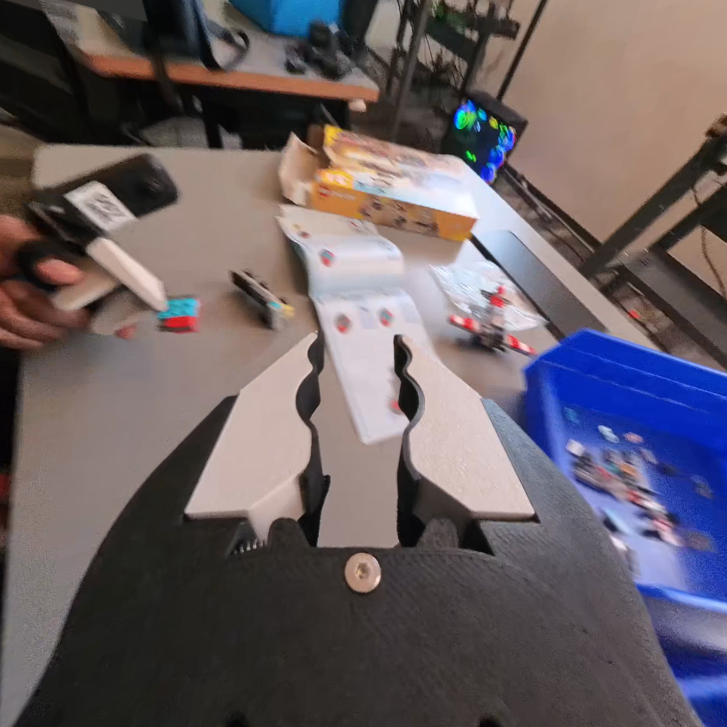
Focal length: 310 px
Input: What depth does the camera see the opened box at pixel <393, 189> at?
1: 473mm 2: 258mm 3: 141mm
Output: 1
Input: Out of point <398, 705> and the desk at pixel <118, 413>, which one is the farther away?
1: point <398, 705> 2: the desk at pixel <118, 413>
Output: 2
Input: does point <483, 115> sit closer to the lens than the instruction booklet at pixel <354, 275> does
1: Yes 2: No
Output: 2
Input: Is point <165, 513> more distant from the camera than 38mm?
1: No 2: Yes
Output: 2
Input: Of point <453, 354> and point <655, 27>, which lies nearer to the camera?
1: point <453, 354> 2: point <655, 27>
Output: 1
